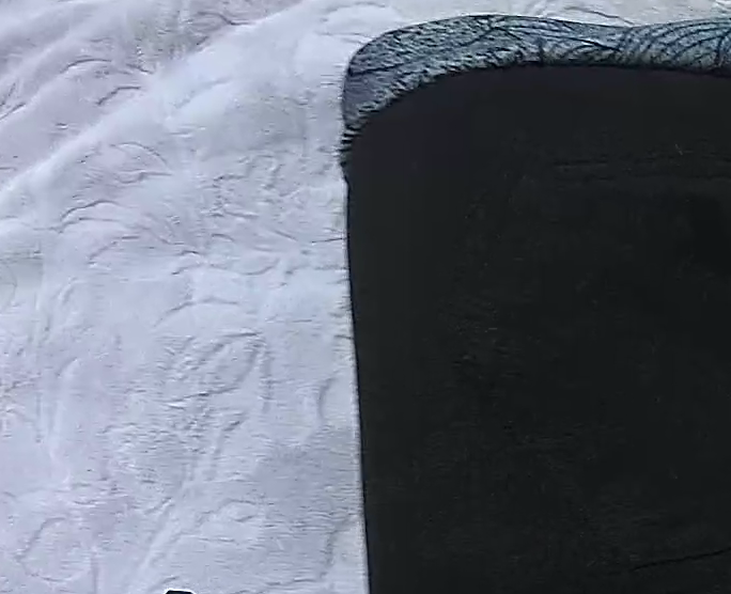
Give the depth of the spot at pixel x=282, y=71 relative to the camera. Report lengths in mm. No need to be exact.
266 millimeters
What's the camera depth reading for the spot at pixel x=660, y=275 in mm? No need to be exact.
183 millimeters
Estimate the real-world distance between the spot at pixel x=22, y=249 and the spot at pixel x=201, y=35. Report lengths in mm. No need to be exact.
124 millimeters
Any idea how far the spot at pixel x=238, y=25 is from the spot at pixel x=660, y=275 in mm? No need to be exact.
214 millimeters
